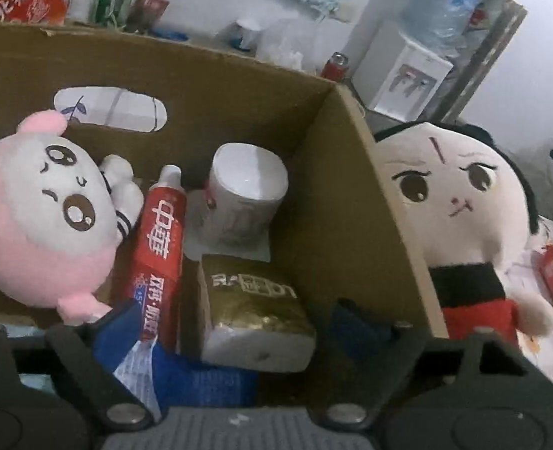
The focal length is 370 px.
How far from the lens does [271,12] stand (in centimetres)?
127.4

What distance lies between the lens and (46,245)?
135 mm

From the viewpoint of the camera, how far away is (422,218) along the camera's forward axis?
20.2cm

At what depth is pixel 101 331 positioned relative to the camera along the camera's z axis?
93mm

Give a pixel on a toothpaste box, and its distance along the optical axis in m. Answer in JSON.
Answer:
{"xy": [159, 256], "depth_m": 0.192}

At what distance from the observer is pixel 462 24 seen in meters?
1.137

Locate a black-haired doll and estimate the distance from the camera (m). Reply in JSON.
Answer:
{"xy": [459, 215], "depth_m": 0.197}

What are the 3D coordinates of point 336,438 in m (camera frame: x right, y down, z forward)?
(0.011, 0.036, 0.055)

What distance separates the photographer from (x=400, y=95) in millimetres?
1359

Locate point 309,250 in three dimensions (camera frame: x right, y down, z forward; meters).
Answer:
(0.018, 0.014, 0.205)

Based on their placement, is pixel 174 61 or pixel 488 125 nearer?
pixel 174 61

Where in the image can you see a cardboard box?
[379, 226]

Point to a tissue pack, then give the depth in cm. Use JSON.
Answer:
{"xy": [253, 306], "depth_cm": 17.9}

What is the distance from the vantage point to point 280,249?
0.233 m

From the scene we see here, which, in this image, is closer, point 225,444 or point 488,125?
point 225,444

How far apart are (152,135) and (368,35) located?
1430mm

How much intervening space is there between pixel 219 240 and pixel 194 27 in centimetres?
133.7

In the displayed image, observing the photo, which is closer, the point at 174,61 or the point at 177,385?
the point at 177,385

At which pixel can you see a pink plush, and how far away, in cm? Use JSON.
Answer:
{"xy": [43, 215], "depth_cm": 13.4}

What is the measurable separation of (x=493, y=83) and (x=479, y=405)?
74.47 inches

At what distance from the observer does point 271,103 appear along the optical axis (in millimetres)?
219

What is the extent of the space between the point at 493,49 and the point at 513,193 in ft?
4.795
